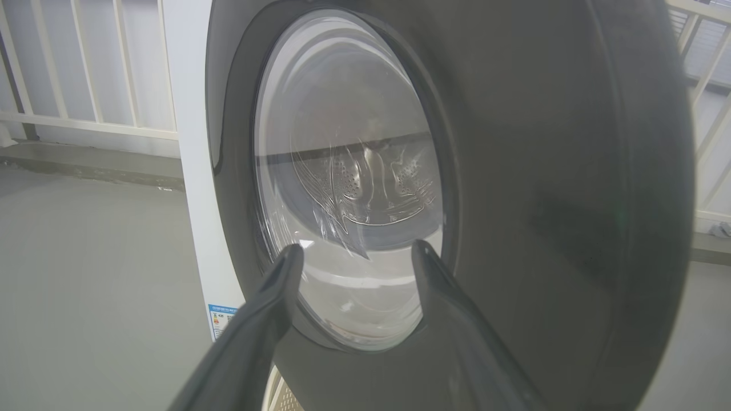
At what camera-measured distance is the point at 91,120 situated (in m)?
1.254

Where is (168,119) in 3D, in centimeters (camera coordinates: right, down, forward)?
(-90.9, -46.1, 126.8)

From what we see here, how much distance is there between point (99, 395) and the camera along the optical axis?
49.7 cm

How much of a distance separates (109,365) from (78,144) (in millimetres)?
1428

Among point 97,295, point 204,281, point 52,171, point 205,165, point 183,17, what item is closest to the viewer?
point 183,17

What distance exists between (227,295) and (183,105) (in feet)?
1.134

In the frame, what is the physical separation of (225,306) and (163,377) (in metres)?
0.192

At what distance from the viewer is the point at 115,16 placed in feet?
3.495

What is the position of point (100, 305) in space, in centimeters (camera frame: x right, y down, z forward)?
(-66.9, 21.5, 68.0)

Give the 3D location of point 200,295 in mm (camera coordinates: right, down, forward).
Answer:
(-448, 205, 754)

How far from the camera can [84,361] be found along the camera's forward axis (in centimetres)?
54.9

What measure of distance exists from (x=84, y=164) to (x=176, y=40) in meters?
1.400

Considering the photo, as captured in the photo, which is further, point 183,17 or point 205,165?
point 205,165

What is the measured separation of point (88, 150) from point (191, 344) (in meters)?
1.416

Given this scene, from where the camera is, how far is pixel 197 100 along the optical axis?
38.1cm

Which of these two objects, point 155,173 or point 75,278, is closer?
point 75,278

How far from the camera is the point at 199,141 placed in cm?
40.7

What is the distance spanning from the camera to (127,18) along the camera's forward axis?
107.3cm

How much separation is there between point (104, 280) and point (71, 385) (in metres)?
0.335

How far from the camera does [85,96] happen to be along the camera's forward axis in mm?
1205

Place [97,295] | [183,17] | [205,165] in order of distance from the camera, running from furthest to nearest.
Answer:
[97,295] > [205,165] > [183,17]

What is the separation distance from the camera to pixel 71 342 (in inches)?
22.88

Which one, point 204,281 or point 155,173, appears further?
point 155,173
